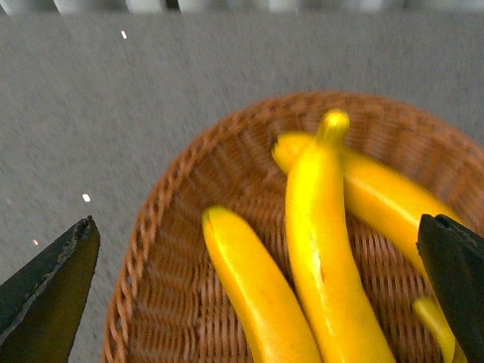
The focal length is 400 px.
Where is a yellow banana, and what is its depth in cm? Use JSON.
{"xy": [265, 302], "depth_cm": 23.7}
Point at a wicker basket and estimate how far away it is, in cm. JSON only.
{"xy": [172, 320], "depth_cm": 25.2}
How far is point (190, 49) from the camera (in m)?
0.46
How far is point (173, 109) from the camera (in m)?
0.40
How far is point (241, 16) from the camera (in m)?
0.49
